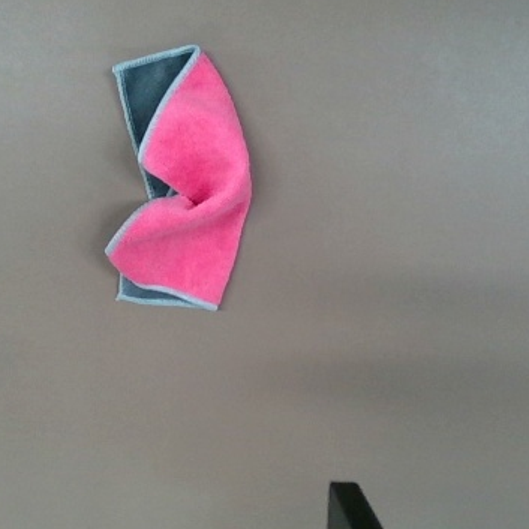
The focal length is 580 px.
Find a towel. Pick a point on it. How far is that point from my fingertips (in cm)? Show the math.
Where the fingertips would meet: at (163, 493), depth ≈ 16.4 cm
Towel: at (173, 251), depth ≈ 53.4 cm
Forward = object depth - fingertip depth = 53.4 - 16.4 = 37.0 cm
Right of the fingertips ≈ -1.5 cm
Down from the fingertips ≈ -8.9 cm
Distance = sqrt(forward^2 + right^2 + down^2) = sqrt(37.0^2 + (-1.5)^2 + (-8.9)^2) = 38.1 cm
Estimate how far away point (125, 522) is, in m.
0.617
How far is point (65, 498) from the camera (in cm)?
61.0
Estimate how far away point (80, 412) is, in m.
0.587
